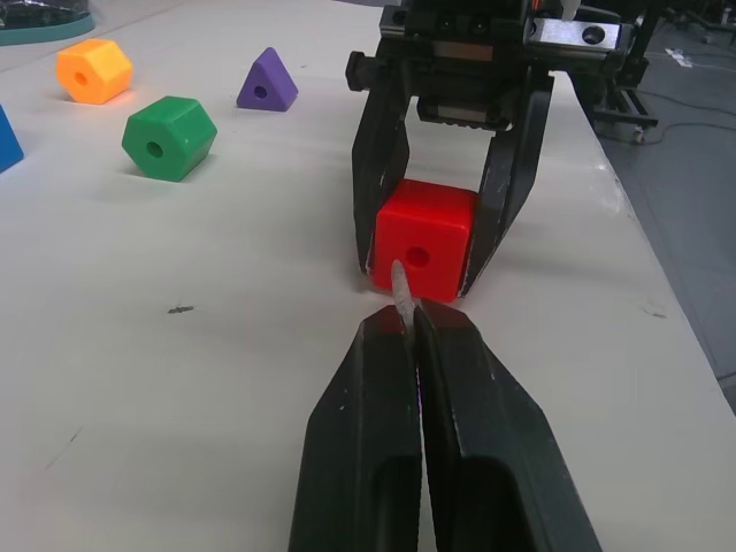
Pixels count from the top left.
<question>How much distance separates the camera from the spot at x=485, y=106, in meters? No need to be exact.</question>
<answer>The spot at x=485, y=106 sits 0.17 m from the camera.</answer>
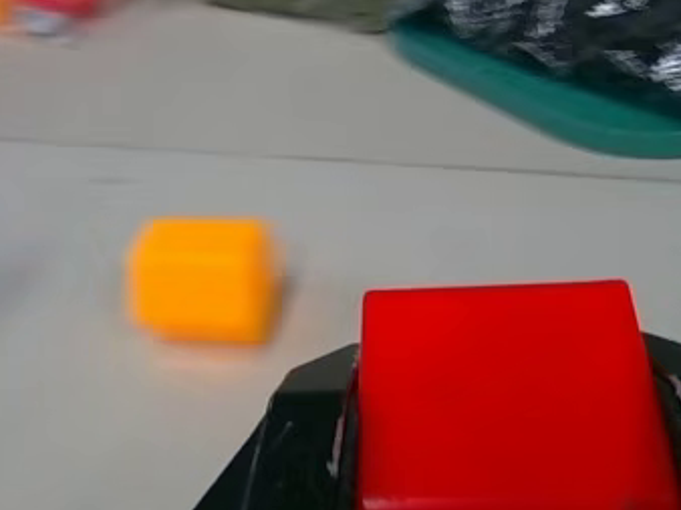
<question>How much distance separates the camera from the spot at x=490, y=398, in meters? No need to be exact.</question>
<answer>The spot at x=490, y=398 sits 0.07 m from the camera.</answer>
